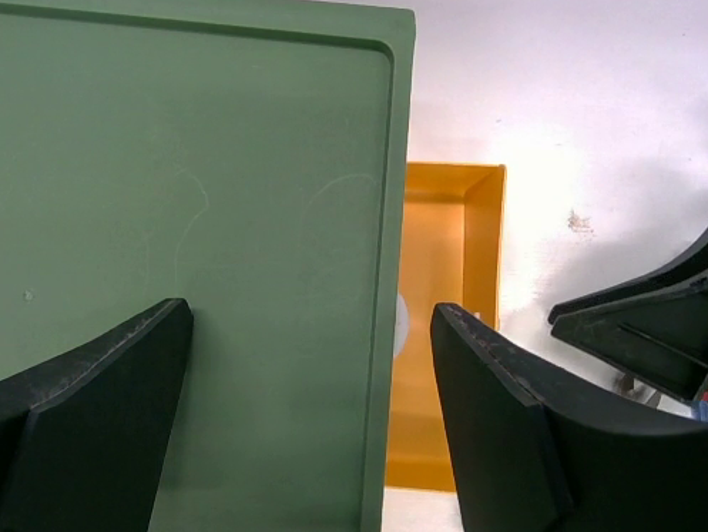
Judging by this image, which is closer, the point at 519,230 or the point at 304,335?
the point at 304,335

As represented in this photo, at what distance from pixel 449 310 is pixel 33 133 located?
12.6cm

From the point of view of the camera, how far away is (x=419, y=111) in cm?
38.8

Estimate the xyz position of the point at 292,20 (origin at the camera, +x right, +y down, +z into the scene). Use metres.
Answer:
(-0.018, -0.071, 0.157)

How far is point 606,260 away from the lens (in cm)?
38.8

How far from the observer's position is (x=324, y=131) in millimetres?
154

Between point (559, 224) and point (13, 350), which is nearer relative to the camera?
point (13, 350)

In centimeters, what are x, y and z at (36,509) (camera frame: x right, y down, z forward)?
(-4.2, 3.2, 7.2)

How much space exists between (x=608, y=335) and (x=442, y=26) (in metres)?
0.238

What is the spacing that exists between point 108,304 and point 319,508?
0.079 meters

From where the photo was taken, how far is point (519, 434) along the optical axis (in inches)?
3.32

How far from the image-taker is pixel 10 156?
153 millimetres

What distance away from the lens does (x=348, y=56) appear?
15.7 centimetres

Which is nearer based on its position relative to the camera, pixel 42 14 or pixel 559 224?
pixel 42 14

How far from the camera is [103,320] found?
0.493 feet

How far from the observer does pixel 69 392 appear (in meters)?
0.083

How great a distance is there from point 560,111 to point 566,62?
38 mm
